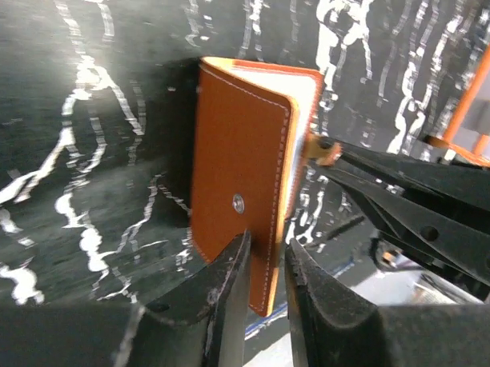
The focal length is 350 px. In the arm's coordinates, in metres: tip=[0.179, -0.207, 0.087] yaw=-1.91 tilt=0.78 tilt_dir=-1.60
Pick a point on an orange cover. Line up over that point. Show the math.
Orange cover: pixel (256, 95)
Where the gripper would land: (265, 236)
Error right in the image ≈ 0.013 m (measured parallel to the ground, though from here the point appears left of the landing spot)
Error up in the image ≈ 0.054 m
Image right, in the arm's axes = (cos(yaw), sin(yaw)) = (cos(-1.91), sin(-1.91)) = (-0.333, -0.943)
Image up, in the arm's axes = (-sin(yaw), cos(yaw)) = (0.943, -0.333)
Move = error right · image right + error up · image up = 0.013 · (-0.333, -0.943) + 0.054 · (0.943, -0.333) = (0.047, -0.030) m
Goal = tip + move = (0.179, -0.207) + (0.047, -0.030) = (0.226, -0.237) m
Length of the move = √(0.047² + (-0.030)²) = 0.056 m
Lined up already (within 0.02 m)? 0.056 ≥ 0.02, so no
